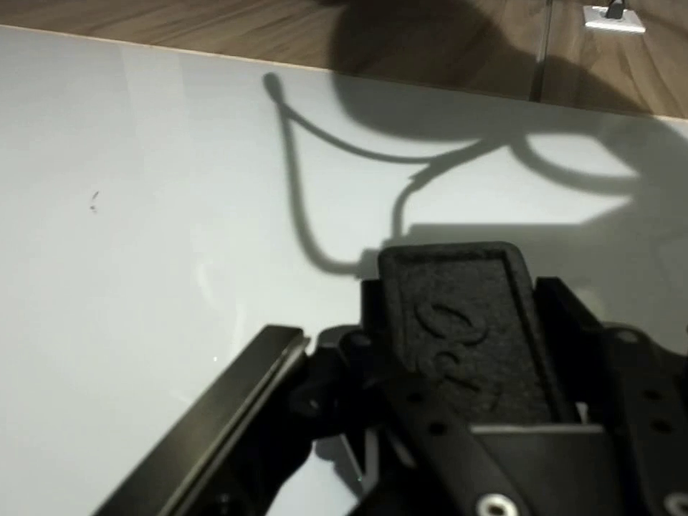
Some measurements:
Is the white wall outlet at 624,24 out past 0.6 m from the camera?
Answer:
Yes
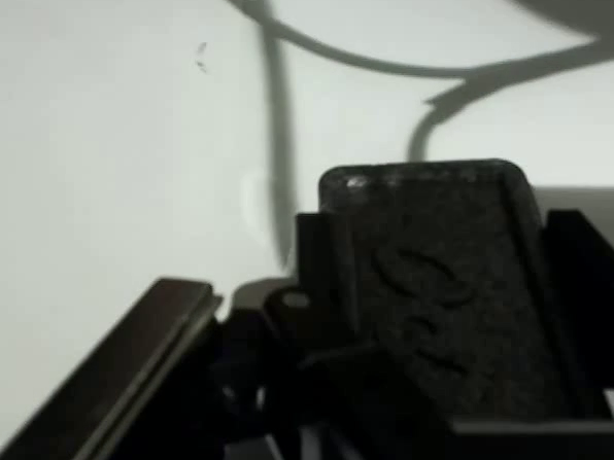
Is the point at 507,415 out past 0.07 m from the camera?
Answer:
Yes
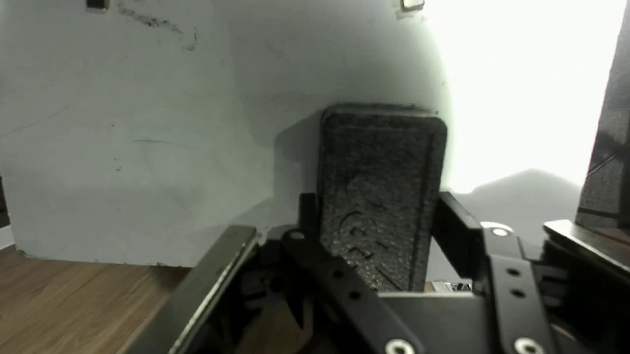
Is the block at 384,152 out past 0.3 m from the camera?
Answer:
No
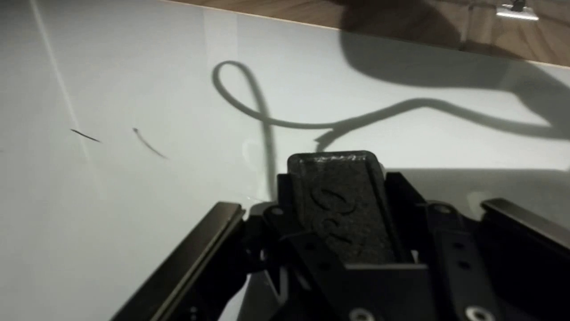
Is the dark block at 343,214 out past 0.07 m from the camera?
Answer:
Yes
